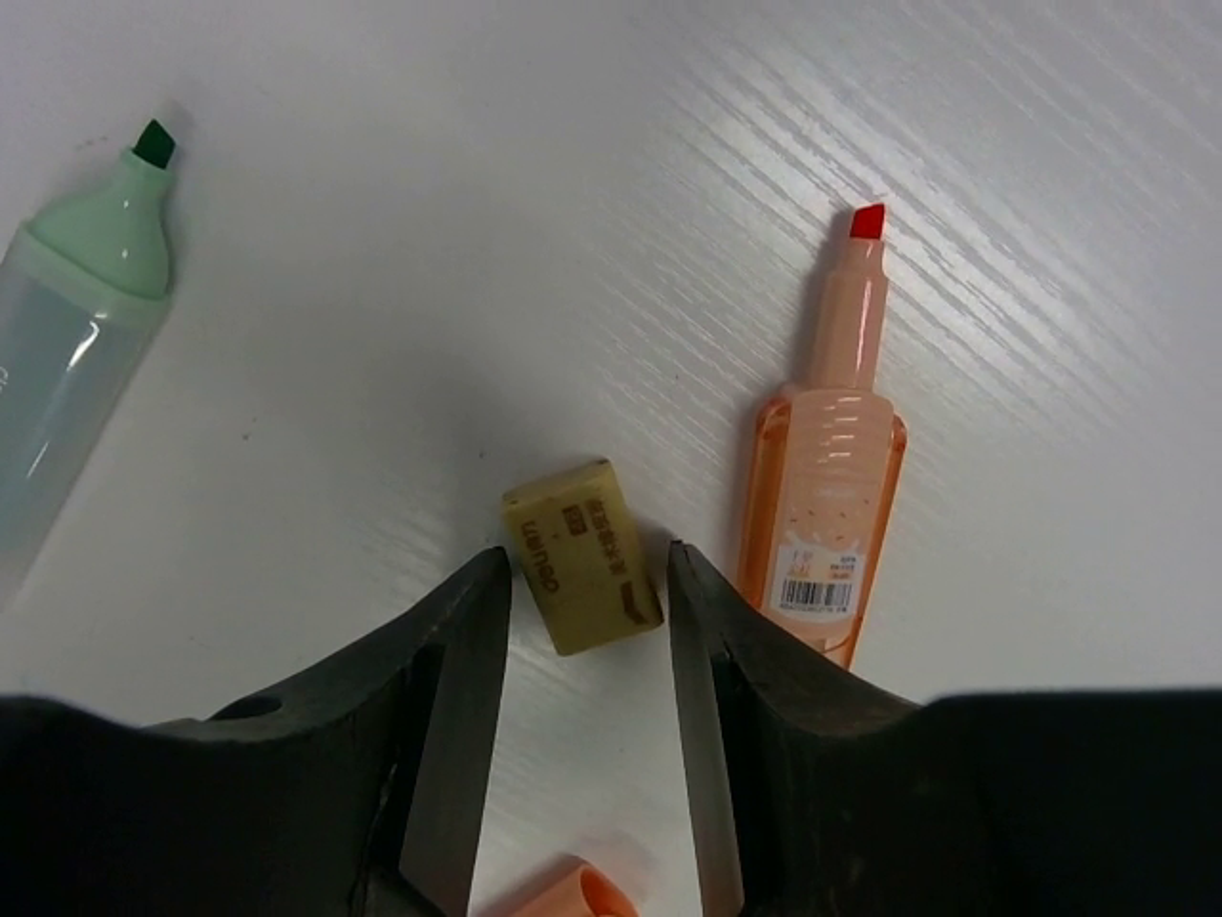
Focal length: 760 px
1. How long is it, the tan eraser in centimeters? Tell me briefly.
The maximum extent of the tan eraser is roughly 3.4 centimeters.
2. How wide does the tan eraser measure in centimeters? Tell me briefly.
The tan eraser is roughly 2.3 centimeters across.
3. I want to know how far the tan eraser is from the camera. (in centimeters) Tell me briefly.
The camera sees the tan eraser at a depth of 14.0 centimeters.
